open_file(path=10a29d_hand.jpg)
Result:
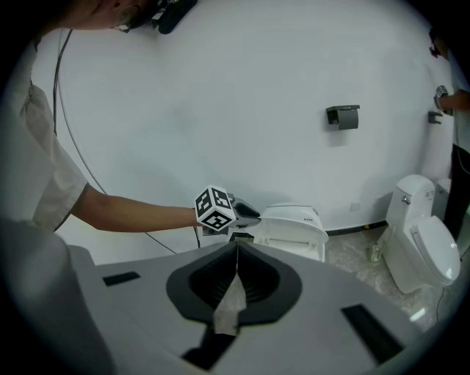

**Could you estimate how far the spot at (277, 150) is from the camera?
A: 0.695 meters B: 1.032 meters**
A

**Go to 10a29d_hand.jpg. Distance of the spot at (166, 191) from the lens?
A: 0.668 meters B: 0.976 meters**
A

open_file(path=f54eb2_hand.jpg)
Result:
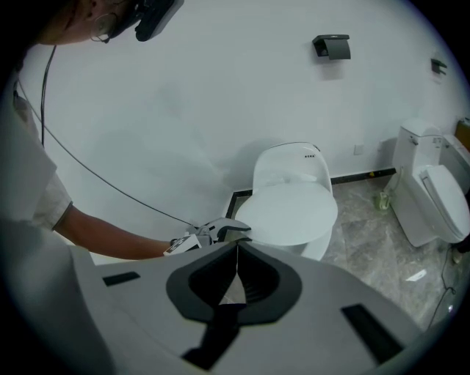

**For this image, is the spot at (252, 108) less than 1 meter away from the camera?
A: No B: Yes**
B

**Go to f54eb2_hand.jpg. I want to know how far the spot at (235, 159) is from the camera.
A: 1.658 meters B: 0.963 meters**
B

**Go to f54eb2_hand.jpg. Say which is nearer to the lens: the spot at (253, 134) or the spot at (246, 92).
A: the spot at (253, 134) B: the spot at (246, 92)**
B

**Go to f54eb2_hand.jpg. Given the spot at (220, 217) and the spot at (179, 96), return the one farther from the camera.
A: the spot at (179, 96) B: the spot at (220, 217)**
B

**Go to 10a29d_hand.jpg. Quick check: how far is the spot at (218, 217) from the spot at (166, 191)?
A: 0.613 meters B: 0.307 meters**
A

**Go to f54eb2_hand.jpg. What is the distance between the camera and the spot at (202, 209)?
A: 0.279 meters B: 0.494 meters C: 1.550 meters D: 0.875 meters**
D

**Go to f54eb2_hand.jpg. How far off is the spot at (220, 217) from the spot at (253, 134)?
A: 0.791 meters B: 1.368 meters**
A

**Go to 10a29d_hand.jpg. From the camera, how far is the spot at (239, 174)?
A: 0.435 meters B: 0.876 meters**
B

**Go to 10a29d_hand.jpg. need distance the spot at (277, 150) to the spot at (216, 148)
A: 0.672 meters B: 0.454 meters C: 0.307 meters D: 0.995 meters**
B

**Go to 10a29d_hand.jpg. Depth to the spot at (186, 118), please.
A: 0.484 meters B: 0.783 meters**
B

